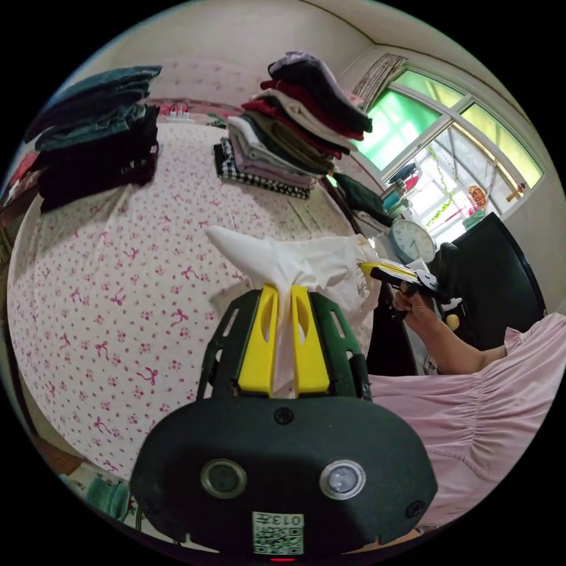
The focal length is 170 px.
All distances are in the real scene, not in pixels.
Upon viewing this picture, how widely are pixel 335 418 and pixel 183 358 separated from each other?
1.027ft

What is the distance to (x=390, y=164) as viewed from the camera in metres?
1.27

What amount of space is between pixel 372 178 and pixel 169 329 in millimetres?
2013

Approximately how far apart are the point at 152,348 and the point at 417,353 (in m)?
1.04

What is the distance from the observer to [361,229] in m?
0.84

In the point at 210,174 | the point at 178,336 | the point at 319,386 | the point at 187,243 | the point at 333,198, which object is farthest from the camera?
the point at 333,198

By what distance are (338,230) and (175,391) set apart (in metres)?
0.84

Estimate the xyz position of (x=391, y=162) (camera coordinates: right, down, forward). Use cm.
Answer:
(115.3, -133.5, 125.1)

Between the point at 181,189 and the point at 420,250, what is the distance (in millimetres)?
1421

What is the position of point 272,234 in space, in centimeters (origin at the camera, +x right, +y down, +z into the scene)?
(-3.7, -16.8, 51.5)

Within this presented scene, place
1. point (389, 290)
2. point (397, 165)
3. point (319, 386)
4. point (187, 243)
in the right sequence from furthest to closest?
point (397, 165) → point (389, 290) → point (187, 243) → point (319, 386)

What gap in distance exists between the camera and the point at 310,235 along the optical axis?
2.028ft

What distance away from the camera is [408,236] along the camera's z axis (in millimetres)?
1001

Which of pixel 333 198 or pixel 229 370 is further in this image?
pixel 333 198

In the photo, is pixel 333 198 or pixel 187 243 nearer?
pixel 187 243

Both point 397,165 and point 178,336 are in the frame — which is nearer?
point 178,336

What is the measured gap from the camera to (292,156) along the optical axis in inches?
20.28

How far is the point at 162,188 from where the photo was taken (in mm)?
377

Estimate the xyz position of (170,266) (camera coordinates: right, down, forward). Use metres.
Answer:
(-0.253, -0.046, 0.317)

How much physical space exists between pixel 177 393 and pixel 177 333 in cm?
11.4

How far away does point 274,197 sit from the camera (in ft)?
2.03

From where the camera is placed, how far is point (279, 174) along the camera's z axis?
1.924 feet

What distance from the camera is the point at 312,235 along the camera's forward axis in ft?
2.05
